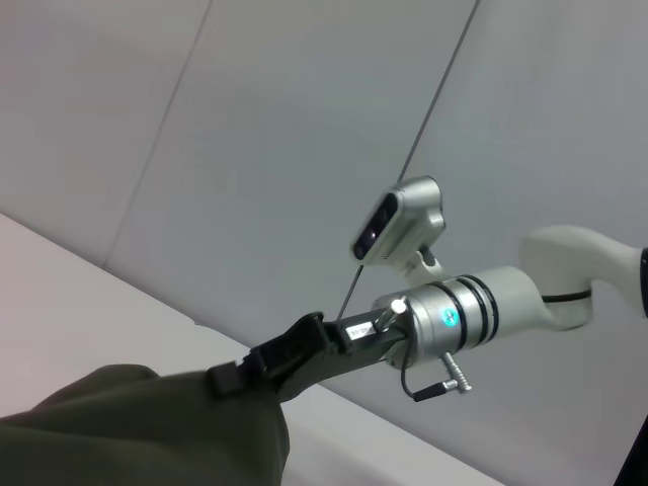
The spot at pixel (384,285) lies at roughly 85.2 centimeters from the camera.
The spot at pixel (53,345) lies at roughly 60.9 centimeters from the camera.
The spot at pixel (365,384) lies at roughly 84.8 centimeters from the camera.
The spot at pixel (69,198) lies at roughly 100.3 centimeters from the camera.
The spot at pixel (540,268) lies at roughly 55.6 centimeters from the camera.
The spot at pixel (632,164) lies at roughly 77.6 centimeters from the camera.
